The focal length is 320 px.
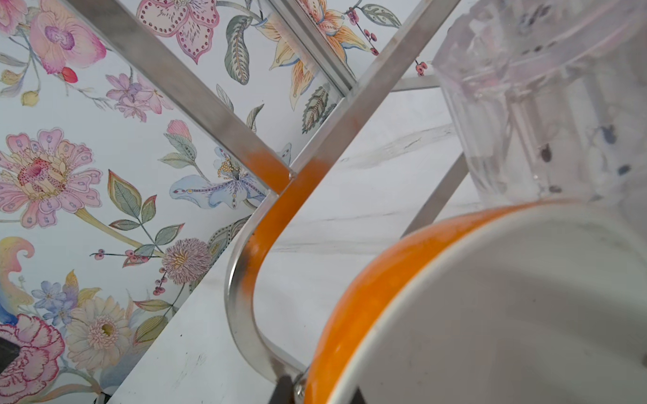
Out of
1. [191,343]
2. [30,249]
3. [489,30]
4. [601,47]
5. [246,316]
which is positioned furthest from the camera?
[30,249]

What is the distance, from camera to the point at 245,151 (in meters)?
0.13

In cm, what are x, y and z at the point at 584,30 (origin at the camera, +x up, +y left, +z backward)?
(4.6, -7.5, -9.6)

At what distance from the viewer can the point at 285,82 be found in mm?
614

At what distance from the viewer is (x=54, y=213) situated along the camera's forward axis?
0.50 m

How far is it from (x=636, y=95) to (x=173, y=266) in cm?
64.6

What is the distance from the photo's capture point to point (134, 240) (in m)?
0.56

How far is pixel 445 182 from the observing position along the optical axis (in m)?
0.18

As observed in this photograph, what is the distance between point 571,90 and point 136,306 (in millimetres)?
684

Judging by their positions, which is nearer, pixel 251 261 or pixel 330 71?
pixel 251 261

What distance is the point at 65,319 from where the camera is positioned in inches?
21.17

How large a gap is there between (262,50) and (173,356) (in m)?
0.50

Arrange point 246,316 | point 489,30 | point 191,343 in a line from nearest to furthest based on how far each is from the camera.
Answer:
point 489,30
point 246,316
point 191,343

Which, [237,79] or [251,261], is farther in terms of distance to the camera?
[237,79]

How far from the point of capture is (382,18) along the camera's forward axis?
1.504 ft

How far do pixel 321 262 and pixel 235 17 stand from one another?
17.33 inches

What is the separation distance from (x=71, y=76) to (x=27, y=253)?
0.28m

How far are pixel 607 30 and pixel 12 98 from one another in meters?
0.65

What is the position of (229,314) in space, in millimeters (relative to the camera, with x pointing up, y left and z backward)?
(-48, 43, -143)

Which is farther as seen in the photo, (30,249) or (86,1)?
(30,249)

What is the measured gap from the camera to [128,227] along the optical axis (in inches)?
21.70

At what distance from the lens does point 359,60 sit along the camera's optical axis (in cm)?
57.5

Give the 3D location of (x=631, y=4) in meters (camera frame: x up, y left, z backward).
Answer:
(0.049, -0.082, -0.089)
